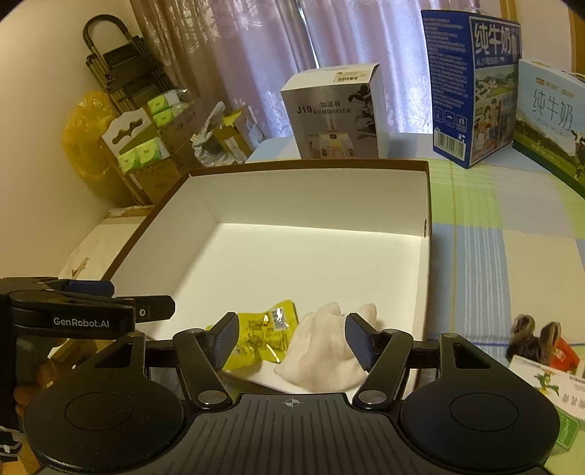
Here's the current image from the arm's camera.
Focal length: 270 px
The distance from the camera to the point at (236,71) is 1.32 m.
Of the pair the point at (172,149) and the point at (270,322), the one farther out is the point at (172,149).
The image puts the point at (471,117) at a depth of 0.33 m.
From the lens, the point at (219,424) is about 0.05 m away.
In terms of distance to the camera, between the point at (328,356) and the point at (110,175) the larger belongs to the point at (110,175).
